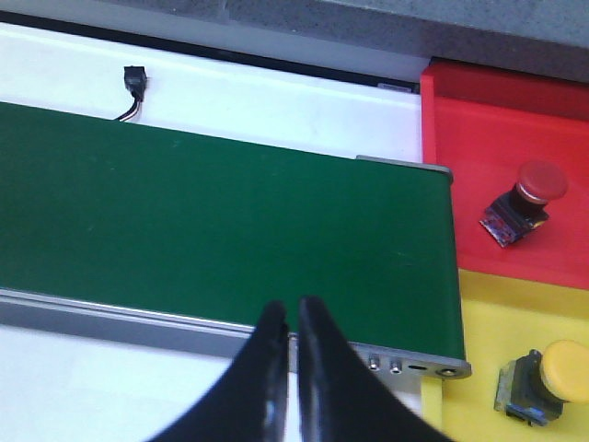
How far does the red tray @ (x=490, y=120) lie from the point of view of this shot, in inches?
about 19.7 inches
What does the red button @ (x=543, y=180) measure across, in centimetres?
about 3.8 centimetres
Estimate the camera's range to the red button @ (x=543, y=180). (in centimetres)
about 35.7 centimetres
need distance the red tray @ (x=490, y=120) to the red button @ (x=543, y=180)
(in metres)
about 0.164 metres
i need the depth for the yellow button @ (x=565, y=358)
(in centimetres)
about 27.9 centimetres
